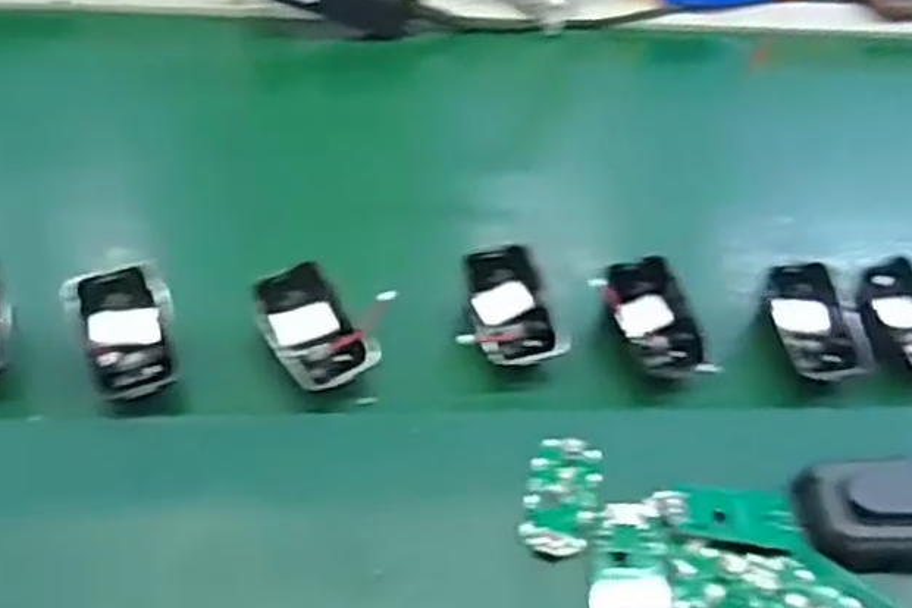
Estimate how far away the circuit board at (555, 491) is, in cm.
46.1
